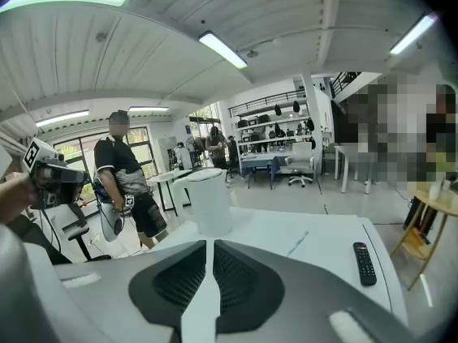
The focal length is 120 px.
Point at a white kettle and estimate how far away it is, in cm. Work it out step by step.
Pixel: (210, 195)
Edge pixels: (176, 207), (228, 200)
Apparent span = sqrt((228 - 176)**2 + (207 - 200)**2) = 52 px
True span ~ 19.2 cm
Distance = focal length * true span / apparent span = 120 * 19.2 / 52 = 44.3 cm
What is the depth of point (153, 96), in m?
2.664
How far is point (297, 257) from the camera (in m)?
0.283
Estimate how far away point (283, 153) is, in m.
2.730
